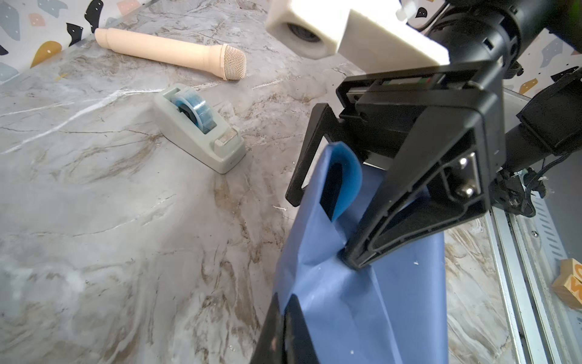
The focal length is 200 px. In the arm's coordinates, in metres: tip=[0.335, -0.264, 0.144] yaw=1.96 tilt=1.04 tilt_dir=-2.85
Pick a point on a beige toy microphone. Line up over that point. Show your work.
Beige toy microphone: pixel (219, 59)
Where the gripper would land: (264, 322)
Offset right in the image ≈ -0.093 m
Offset up in the image ≈ 0.333 m
Image right, in the arm's axes = (cos(yaw), sin(yaw)) = (cos(1.96), sin(1.96)) = (-0.379, 0.925)
Image up, in the arm's axes = (-sin(yaw), cos(yaw)) = (-0.925, -0.379)
Move = offset right · image right + offset up · image up = -0.093 · (-0.379, 0.925) + 0.333 · (-0.925, -0.379) = (-0.273, -0.212) m
Goal = tip + move = (0.335, -0.264) + (-0.273, -0.212) = (0.062, -0.476) m
Distance to move = √((-0.273)² + (-0.212)²) = 0.346 m
Lined up before moving (within 0.02 m)? 0.346 ≥ 0.02, so no
